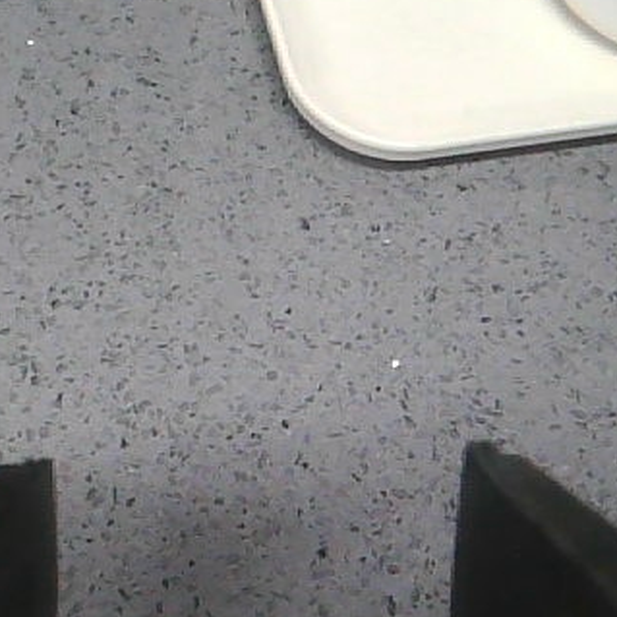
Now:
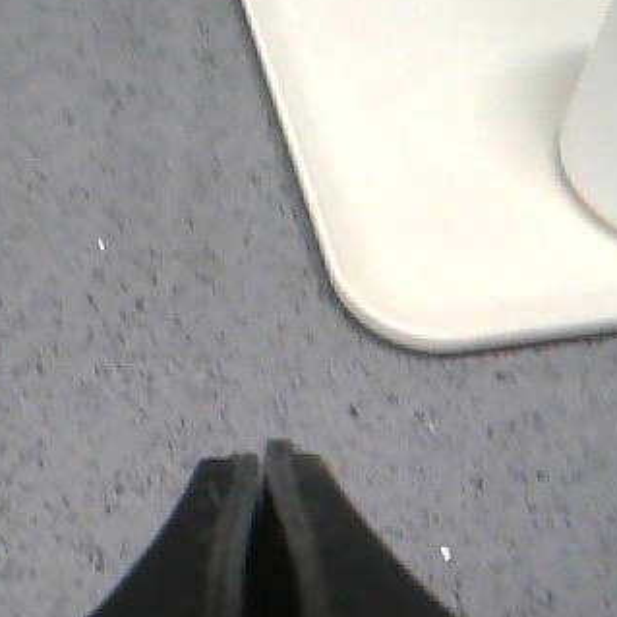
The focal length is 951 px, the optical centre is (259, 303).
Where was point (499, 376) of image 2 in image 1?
[461, 186]
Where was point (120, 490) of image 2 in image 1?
[56, 304]
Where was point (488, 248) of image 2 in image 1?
[454, 49]
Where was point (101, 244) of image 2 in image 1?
[30, 42]
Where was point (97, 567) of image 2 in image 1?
[33, 381]
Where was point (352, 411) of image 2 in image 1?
[304, 223]
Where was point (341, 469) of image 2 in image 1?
[290, 282]
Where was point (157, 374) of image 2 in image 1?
[94, 183]
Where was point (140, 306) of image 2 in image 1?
[75, 111]
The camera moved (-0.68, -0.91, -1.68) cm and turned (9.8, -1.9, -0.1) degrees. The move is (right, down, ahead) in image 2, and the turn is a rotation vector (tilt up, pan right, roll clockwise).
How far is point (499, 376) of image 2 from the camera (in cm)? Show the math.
In image 1: (461, 186)
Lens distortion: small
Without the rotation = (461, 186) rotated by (-9.8, 1.9, 0.1) degrees = (493, 349)
Parallax in y = 349 - 376 = -27 px
Pixels from centre = 349 - 303 = 46 px
Depth = (focal length * move down - pixels from centre * move ahead) / parallax = (951 * (-0.91) - 46 * (-1.68)) / (-27) = (-865.41 - (-77.28)) / (-27) = -788.13 / (-27) = 29.2 cm
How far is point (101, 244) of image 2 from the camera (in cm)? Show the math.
In image 1: (30, 42)
Lens distortion: small
Without the rotation = (30, 42) rotated by (-9.8, 1.9, 0.1) degrees = (70, 212)
Parallax in y = 212 - 244 = -32 px
Pixels from centre = 212 - 303 = -91 px
Depth = (focal length * move down - pixels from centre * move ahead) / parallax = (951 * (-0.91) - (-91) * (-1.68)) / (-32) = (-865.41 - 152.88) / (-32) = -1018.29 / (-32) = 31.8 cm
